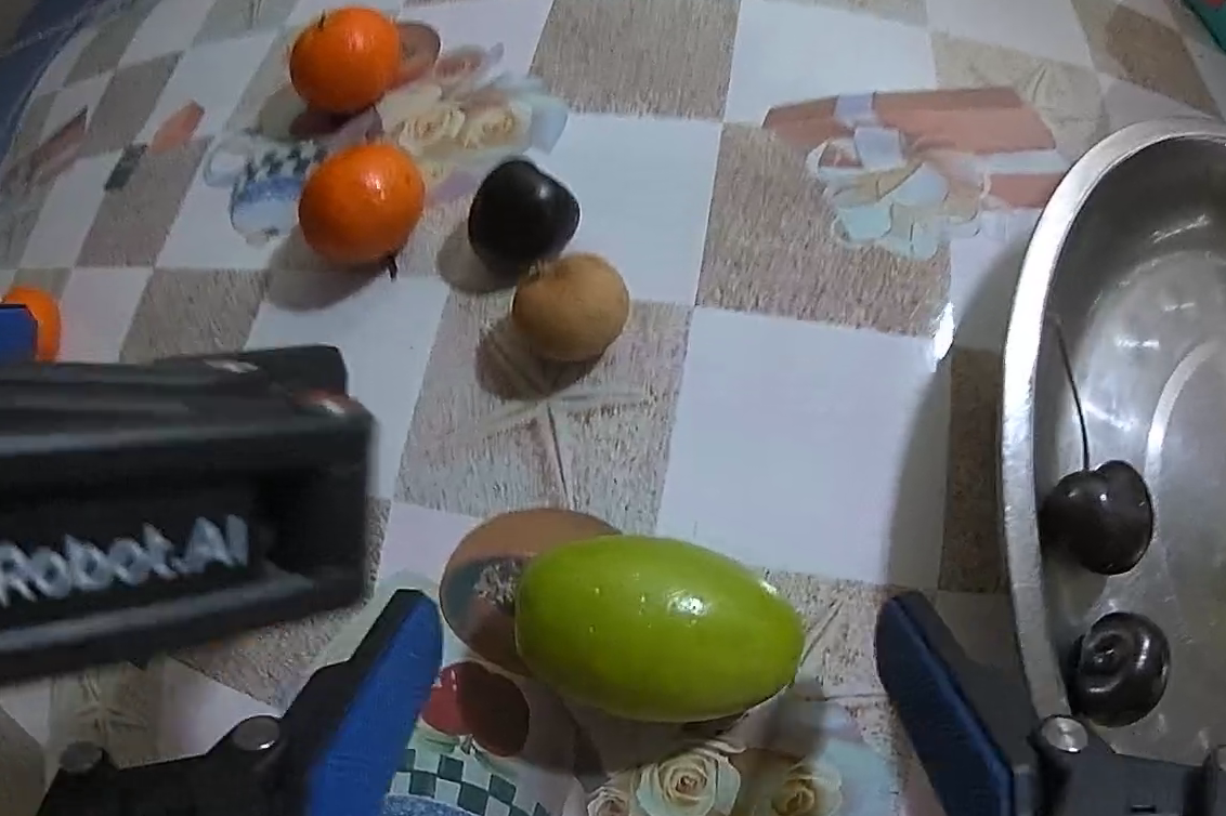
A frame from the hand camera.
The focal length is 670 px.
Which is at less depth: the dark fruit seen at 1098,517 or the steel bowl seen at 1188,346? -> The dark fruit.
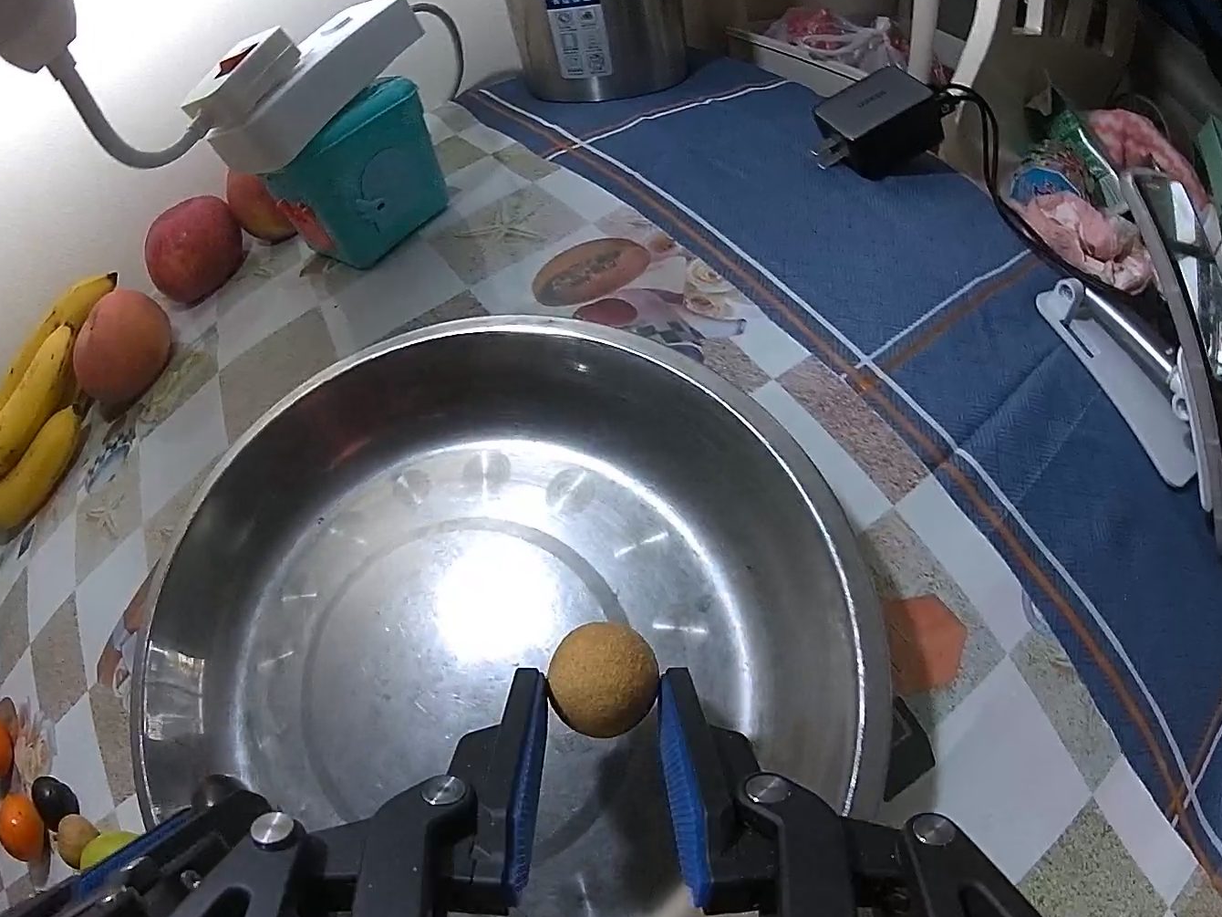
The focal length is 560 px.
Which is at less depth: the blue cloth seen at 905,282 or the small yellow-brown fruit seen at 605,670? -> The small yellow-brown fruit.
